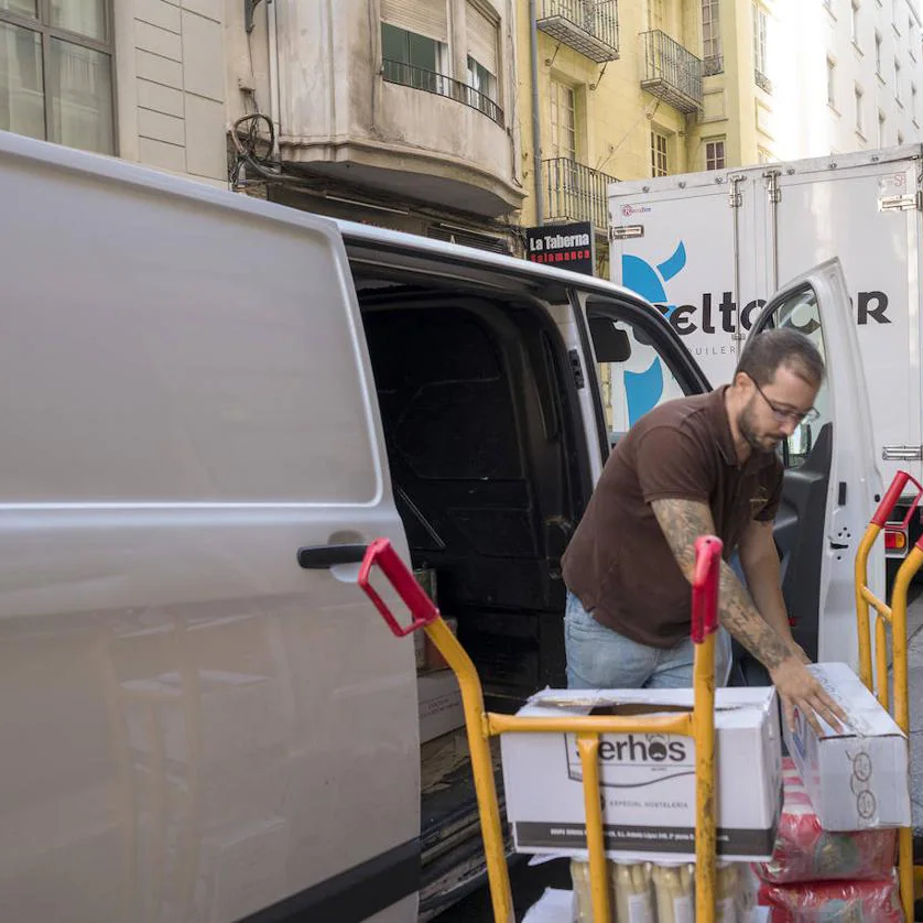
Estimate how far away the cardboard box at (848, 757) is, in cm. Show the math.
Edges: (844, 662), (844, 832)
Actual span ≈ 35.7 cm
Apparent span = 832 − 662 = 170 px
Focal length ≈ 1120 px
Depth = focal length × actual span / apparent span = 1120 × 35.7 / 170 = 235.2 cm
